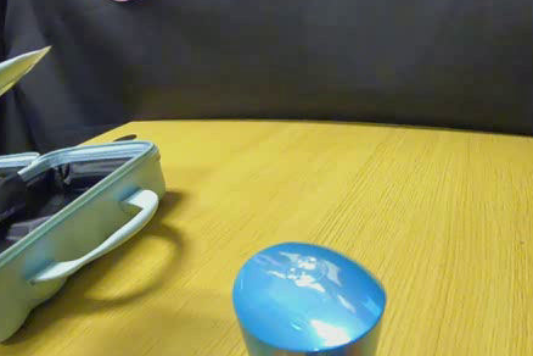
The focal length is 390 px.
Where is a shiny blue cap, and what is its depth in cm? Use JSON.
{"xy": [309, 300], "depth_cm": 8.7}
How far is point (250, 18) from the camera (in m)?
0.61
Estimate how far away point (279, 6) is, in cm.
58.5
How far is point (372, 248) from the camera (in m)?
0.35
